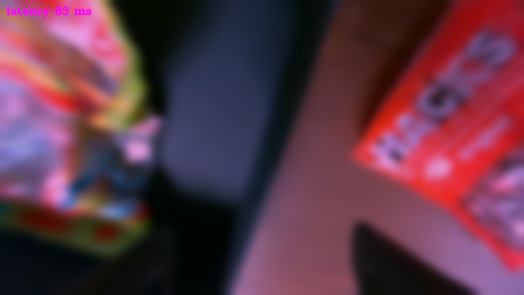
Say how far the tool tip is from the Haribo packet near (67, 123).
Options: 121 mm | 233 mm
121 mm
